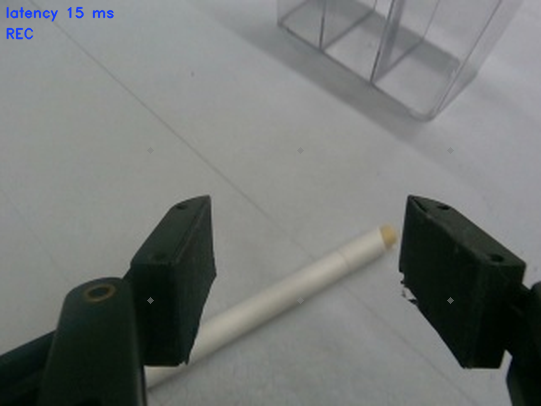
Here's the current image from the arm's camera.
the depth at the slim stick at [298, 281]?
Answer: about 17 centimetres
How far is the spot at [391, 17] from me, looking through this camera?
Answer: about 18 centimetres
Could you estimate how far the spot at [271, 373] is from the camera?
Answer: about 16 centimetres
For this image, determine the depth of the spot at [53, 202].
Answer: about 20 centimetres
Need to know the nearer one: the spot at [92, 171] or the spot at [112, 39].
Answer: the spot at [92, 171]
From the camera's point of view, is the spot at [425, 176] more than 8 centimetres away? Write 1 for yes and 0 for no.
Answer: 1
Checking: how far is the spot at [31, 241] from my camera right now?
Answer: about 19 centimetres
